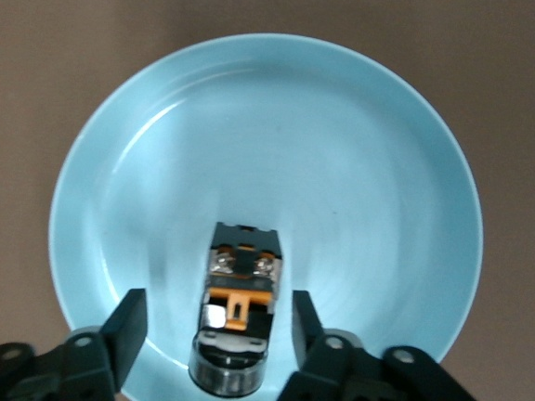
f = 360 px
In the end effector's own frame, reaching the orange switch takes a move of 0.9 cm right, 2.1 cm up and 2.3 cm back.
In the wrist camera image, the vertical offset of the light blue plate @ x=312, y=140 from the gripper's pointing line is 8.1 cm up.
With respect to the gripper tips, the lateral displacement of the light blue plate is 4.2 cm right.
